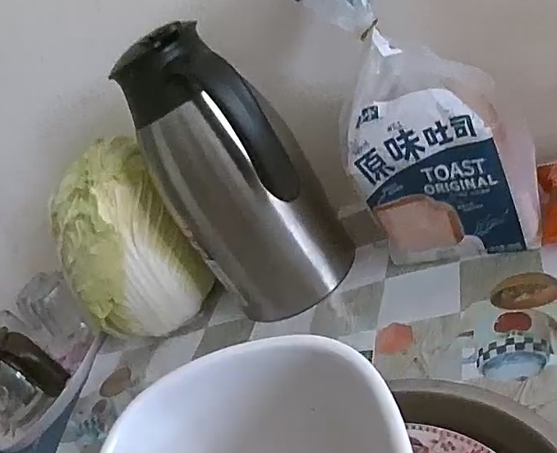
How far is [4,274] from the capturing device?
2.552 feet

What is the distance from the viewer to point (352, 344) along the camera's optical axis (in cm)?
38.1

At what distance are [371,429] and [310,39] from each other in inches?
16.72

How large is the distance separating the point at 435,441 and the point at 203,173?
27.8 centimetres

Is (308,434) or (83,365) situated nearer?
(308,434)

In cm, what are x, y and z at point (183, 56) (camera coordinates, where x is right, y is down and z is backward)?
(-7.7, -13.5, -37.4)

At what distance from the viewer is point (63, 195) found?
18.57 inches

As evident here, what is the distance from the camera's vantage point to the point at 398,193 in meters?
0.379

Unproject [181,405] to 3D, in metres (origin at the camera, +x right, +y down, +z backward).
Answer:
(-0.034, 0.056, -0.158)

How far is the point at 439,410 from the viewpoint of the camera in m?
0.227

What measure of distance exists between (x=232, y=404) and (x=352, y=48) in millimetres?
397

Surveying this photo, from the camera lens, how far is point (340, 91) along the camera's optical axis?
19.66 inches

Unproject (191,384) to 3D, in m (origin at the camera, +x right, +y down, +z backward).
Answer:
(-0.029, 0.049, -0.157)

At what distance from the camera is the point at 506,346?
11.99 inches

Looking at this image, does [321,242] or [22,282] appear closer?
[321,242]

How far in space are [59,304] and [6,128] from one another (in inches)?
10.08

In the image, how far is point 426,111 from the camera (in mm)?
339

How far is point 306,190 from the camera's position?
440mm

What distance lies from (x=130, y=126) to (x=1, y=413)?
399 millimetres

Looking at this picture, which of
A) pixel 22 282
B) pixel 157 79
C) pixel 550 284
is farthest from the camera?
pixel 22 282

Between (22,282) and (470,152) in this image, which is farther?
(22,282)

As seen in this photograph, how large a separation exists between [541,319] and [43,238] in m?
0.672

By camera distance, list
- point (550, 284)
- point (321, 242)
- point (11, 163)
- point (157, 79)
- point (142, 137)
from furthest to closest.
point (11, 163) > point (321, 242) > point (142, 137) > point (157, 79) > point (550, 284)
